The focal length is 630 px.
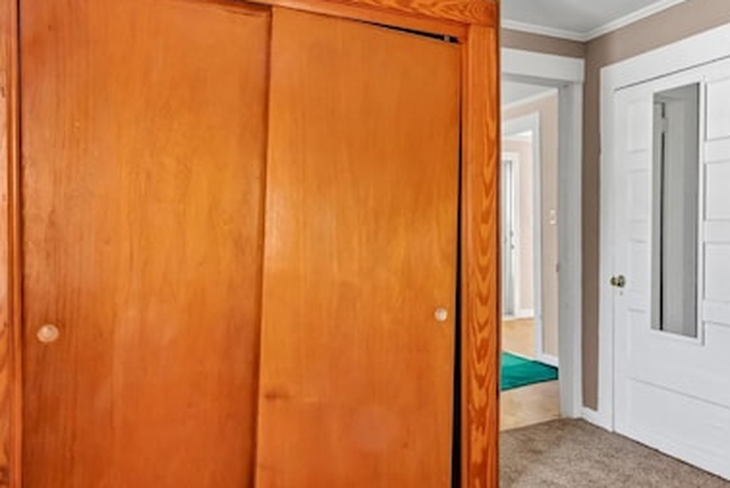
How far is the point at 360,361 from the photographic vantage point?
2456 mm

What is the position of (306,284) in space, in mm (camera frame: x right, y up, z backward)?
(-204, -149, -2379)

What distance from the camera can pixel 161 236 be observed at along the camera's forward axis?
7.40 ft

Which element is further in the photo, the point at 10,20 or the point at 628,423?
the point at 628,423

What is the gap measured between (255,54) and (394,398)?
1391 mm

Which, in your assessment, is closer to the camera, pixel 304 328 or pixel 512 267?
pixel 304 328

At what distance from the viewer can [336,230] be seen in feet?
7.93

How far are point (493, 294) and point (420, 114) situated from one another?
807 millimetres

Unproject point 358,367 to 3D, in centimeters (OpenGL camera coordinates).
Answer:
(-2, -47, -245)

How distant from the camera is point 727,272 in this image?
2.72m

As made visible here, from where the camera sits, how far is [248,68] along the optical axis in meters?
2.34

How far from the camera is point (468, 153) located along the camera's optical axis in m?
2.60

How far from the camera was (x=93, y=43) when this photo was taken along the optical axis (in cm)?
217

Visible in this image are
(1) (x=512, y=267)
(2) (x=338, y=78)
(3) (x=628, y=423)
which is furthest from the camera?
(1) (x=512, y=267)

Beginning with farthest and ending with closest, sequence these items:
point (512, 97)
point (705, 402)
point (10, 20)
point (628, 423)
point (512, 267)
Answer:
point (512, 267)
point (512, 97)
point (628, 423)
point (705, 402)
point (10, 20)

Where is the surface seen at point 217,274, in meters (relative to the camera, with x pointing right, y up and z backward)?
(-0.50, -0.11, -2.33)

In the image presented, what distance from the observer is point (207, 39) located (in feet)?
7.50

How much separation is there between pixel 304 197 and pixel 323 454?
0.96 meters

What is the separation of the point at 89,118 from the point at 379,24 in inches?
42.1

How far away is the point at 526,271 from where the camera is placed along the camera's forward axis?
25.5 feet

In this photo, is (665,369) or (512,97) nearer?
(665,369)

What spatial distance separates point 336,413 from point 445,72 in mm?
1422

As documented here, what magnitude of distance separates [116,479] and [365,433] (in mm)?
848
